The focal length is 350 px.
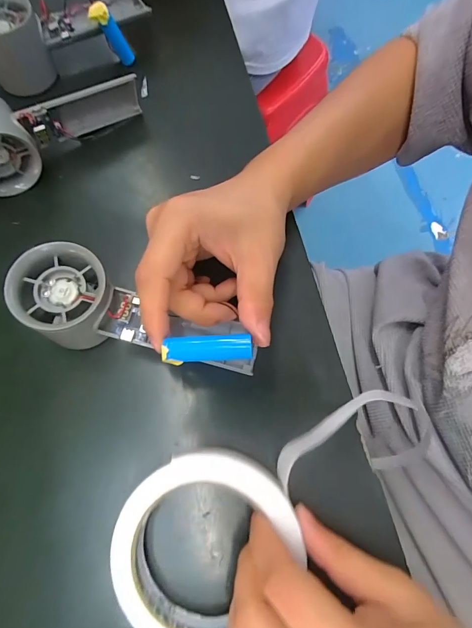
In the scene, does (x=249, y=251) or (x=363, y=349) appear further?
(x=363, y=349)

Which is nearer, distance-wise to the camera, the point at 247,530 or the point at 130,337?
the point at 247,530

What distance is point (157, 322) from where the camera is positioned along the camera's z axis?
188mm

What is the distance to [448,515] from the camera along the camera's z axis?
33.3 cm

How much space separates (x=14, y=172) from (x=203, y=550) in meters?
0.317

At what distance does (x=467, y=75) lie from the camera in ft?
0.879

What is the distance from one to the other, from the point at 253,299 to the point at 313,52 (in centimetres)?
77.7

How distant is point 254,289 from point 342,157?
0.571 feet

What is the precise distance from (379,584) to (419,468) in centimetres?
18.8

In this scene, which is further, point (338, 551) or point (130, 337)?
point (130, 337)

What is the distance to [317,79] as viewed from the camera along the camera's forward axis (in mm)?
786

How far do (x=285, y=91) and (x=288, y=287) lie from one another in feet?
2.055

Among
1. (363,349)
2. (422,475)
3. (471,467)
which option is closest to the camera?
(471,467)

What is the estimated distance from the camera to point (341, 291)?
1.449 ft

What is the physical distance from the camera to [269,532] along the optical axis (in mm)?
176

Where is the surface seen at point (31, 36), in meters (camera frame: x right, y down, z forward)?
(-0.174, -0.235, 0.290)

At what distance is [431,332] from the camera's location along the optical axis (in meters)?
0.320

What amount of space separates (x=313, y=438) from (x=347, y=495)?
7.7 centimetres

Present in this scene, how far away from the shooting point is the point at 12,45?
286 millimetres

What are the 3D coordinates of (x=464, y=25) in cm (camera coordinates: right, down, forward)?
(16.0, -20.3, 25.4)

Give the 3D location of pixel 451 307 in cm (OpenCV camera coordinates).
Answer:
(17.4, -0.4, 28.8)

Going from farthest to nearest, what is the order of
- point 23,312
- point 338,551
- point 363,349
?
1. point 363,349
2. point 23,312
3. point 338,551

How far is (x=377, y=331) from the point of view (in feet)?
1.221
